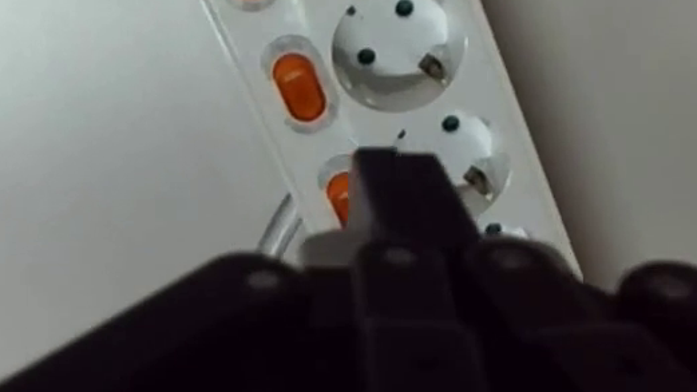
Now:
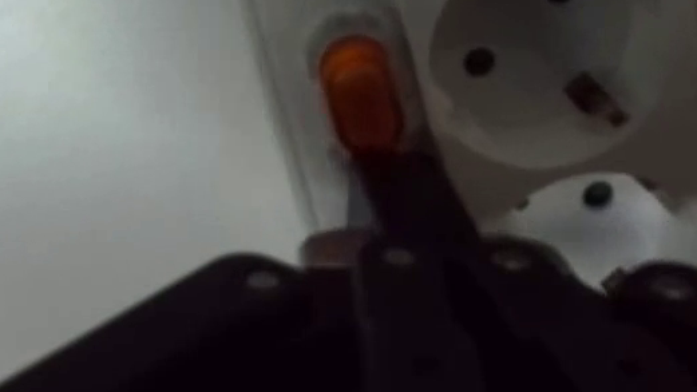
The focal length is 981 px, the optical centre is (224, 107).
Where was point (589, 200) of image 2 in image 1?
[442, 127]
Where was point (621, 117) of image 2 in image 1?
[448, 76]
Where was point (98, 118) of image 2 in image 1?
[142, 123]
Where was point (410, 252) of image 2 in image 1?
on the gripper
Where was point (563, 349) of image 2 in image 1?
on the gripper
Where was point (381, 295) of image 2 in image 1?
on the gripper
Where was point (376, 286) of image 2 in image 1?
on the gripper
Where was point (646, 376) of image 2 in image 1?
on the gripper
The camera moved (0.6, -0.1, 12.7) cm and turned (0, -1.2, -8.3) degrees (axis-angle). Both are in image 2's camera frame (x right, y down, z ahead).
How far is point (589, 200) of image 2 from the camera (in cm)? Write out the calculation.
In image 1: (442, 127)
Lens distortion: small
Without the rotation = (442, 127) rotated by (0, 1.2, 8.3) degrees = (458, 160)
Parallax in x = 458 - 589 = -131 px
Pixels from centre = 458 - 224 = 234 px
Depth = (focal length * move right - pixels from centre * move ahead) / parallax = (981 * 0.6 - 234 * 12.7) / (-131) = (588.6 - 2971.8) / (-131) = -2383.2 / (-131) = 18.2 cm
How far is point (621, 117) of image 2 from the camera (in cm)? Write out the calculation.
In image 1: (448, 76)
Lens distortion: small
Without the rotation = (448, 76) rotated by (0, 1.2, 8.3) degrees = (472, 110)
Parallax in x = 472 - 621 = -149 px
Pixels from centre = 472 - 224 = 248 px
Depth = (focal length * move right - pixels from centre * move ahead) / parallax = (981 * 0.6 - 248 * 12.7) / (-149) = (588.6 - 3149.6) / (-149) = -2561 / (-149) = 17.2 cm
